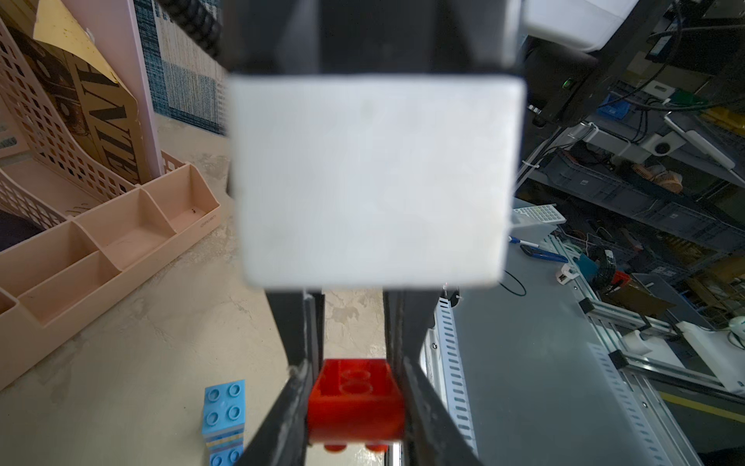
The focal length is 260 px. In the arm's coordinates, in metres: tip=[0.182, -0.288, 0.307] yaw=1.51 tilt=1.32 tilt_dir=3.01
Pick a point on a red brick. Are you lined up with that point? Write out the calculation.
Red brick: pixel (354, 397)
Spot straight below the gripper: (360, 373)
Error right in the picture ~ -0.003 m
Error up in the picture ~ -0.009 m
Picture right, in the arm's axes = (cos(yaw), sin(yaw)) = (cos(1.51), sin(1.51)) = (0.061, 0.998)
Picture up, in the arm's axes = (-sin(yaw), cos(yaw)) = (-0.998, 0.061)
Move = error right * picture right + error up * picture up = -0.003 * (0.061, 0.998) + (-0.009) * (-0.998, 0.061) = (0.009, -0.004) m
Target = tip + move = (0.182, -0.288) + (0.009, -0.004) = (0.191, -0.292) m
Length of the move = sqrt(0.009**2 + (-0.004)**2) = 0.010 m
Lined up (within 0.02 m)? 0.010 < 0.02, so yes
